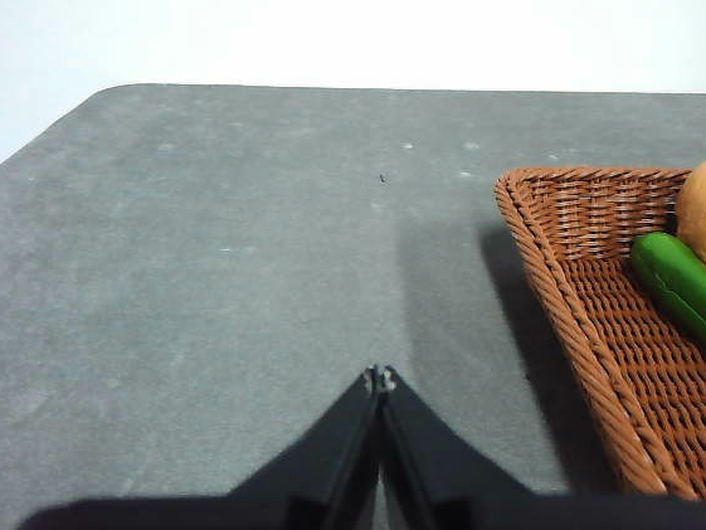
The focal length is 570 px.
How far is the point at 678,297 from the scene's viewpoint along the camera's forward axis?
0.305 meters

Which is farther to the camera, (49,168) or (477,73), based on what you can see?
(477,73)

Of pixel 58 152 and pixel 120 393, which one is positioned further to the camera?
pixel 58 152

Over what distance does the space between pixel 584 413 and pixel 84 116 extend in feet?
1.951

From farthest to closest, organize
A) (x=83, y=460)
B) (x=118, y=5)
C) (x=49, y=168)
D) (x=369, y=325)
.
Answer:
(x=118, y=5)
(x=49, y=168)
(x=369, y=325)
(x=83, y=460)

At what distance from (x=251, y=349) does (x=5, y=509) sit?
0.129 metres

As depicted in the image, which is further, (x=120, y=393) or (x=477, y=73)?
(x=477, y=73)

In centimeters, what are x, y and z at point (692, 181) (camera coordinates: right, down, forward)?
(20.9, -5.1, 34.4)

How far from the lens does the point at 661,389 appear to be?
0.899 ft

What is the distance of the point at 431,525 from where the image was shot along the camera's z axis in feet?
0.241

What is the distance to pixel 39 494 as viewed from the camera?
0.803 feet

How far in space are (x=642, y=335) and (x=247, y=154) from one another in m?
0.386

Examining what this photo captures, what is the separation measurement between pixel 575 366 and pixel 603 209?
18.9 cm

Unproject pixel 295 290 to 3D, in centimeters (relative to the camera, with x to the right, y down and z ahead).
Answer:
(-3.7, 1.6, 36.8)

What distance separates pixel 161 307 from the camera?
1.154ft

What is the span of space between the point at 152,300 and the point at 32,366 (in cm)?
7.4

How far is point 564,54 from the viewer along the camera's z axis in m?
0.722

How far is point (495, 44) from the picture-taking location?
2.350 feet

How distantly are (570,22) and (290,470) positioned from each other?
2.469ft

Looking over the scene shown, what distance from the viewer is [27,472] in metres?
0.254

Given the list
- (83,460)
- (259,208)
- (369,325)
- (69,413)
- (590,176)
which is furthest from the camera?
(259,208)

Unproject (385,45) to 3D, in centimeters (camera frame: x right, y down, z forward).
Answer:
(4.1, -27.4, 71.9)

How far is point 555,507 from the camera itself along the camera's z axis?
0.177 ft
